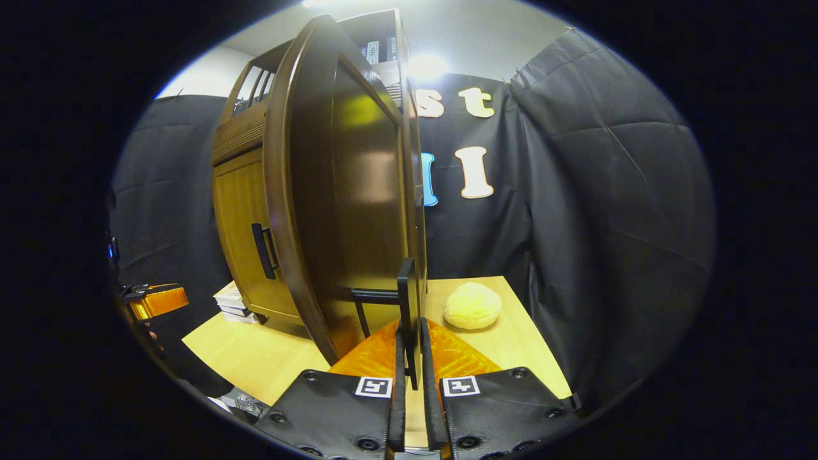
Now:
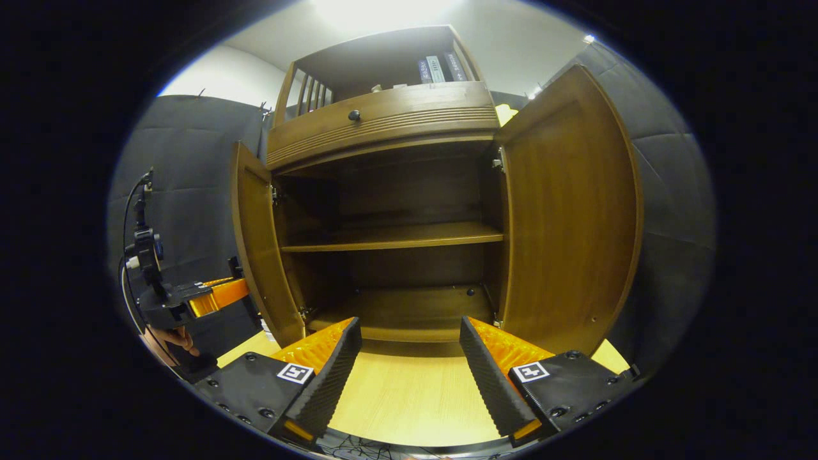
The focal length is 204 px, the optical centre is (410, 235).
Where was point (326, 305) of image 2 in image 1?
hidden
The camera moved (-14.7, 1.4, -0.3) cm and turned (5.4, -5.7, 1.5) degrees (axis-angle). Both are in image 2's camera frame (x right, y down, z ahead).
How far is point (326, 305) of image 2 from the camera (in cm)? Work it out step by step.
Same point in image 1: hidden, so can't triangulate
Estimated depth ~ 60.1 cm
